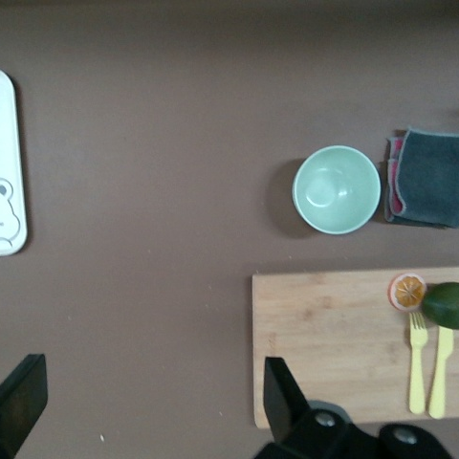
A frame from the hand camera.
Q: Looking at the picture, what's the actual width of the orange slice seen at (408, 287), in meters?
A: about 0.052 meters
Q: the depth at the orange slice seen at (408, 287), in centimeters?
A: about 55.0 centimeters
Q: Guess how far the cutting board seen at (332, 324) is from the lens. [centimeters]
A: about 55.5 centimeters
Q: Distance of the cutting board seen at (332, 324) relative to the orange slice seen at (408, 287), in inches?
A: about 5.0 inches
